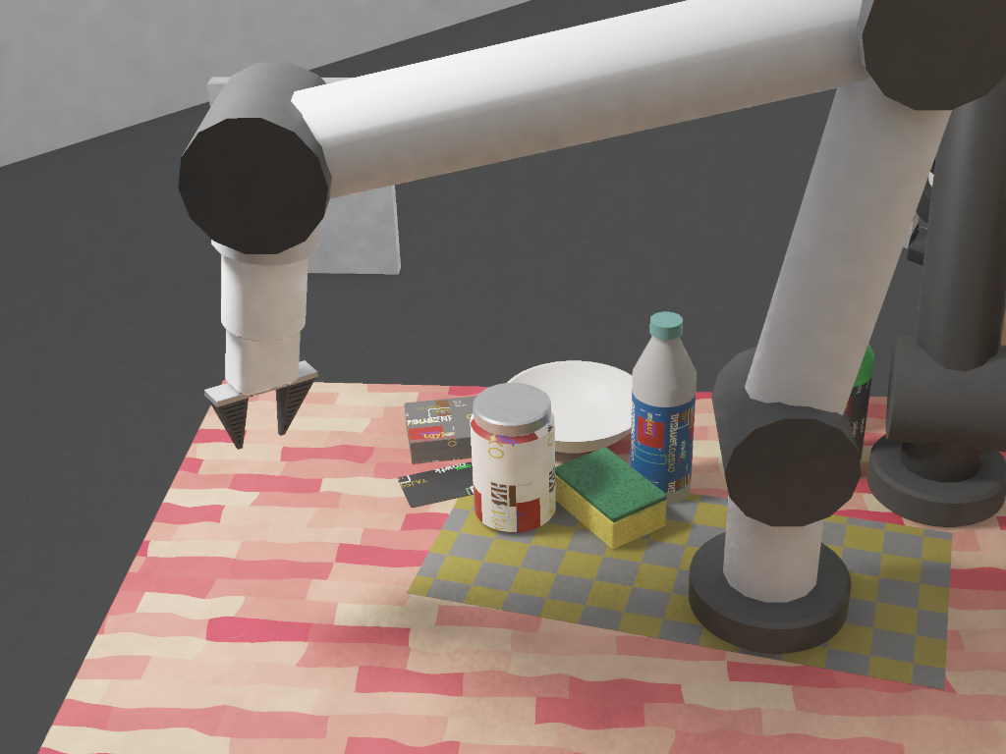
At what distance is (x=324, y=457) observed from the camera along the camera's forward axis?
1.455 m

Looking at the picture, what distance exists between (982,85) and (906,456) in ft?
1.648

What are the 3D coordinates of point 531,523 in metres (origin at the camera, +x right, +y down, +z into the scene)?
(0.028, 0.139, 1.328)

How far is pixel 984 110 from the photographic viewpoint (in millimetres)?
1217

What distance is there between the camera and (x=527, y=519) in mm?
1324

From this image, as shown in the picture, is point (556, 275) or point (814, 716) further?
point (556, 275)

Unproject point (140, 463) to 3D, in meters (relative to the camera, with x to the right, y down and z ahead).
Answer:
(-0.741, 0.178, 2.864)

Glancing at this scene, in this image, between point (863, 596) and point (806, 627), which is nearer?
point (806, 627)

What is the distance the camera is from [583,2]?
547.9 centimetres

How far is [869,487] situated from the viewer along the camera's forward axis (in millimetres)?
1374

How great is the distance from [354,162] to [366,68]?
4.026 meters

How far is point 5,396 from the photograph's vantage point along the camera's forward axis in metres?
3.103

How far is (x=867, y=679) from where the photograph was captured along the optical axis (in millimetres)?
1158

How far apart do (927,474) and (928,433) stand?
5.5 centimetres

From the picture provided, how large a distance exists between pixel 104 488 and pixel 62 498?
0.082 meters

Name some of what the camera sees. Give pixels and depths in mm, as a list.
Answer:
- bowl (584,403): 1517 mm
- card (438,485): 1405 mm

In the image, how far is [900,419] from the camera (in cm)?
129.1

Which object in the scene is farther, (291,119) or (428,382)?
(428,382)
